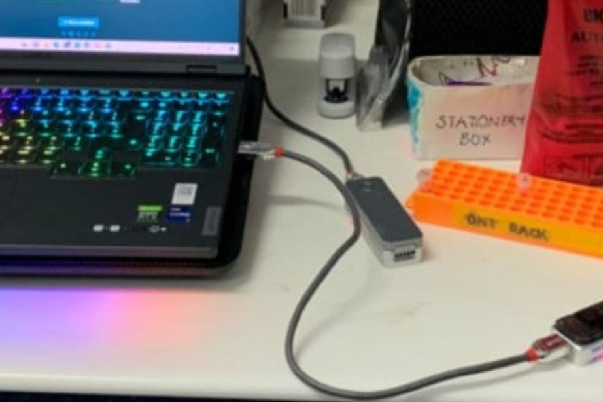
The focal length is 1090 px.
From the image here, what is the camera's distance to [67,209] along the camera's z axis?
82cm

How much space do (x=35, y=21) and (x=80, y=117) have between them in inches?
4.5

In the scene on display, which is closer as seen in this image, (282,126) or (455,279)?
(455,279)

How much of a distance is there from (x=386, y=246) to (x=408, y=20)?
302mm

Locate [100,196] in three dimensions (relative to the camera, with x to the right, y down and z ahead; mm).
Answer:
(-148, -3, 827)

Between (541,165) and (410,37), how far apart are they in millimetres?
193

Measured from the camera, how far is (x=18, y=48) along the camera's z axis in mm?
978

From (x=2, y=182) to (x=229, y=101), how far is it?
195mm

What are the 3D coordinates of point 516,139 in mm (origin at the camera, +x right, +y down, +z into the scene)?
(190, -55, 952)

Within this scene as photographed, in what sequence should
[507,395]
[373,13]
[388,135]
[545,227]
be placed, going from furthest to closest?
[373,13] > [388,135] > [545,227] > [507,395]

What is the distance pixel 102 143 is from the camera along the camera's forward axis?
0.89m

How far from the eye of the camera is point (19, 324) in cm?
76

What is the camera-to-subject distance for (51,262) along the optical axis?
791 millimetres

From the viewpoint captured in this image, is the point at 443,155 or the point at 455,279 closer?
the point at 455,279

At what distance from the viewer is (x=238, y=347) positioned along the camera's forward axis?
732 millimetres

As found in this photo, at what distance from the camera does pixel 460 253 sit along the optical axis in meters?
0.83

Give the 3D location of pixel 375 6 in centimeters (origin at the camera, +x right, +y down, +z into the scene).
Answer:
(9, -23, 128)

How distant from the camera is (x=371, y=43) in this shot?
118cm

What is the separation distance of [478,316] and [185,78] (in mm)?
358

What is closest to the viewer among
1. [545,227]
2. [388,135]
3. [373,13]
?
[545,227]

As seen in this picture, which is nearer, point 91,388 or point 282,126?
point 91,388

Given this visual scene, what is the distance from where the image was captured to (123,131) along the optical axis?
2.95 feet

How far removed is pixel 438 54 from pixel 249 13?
229 mm
